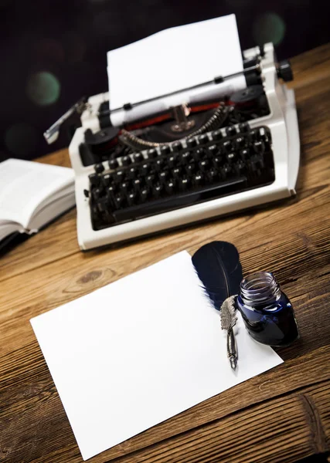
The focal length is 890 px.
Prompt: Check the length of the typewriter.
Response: Around 30.1 centimeters, longest side.

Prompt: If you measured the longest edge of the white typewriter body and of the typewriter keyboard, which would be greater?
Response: The white typewriter body is the larger one.

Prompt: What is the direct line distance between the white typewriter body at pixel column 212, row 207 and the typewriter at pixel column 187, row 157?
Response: It comes to 9.5 centimeters.

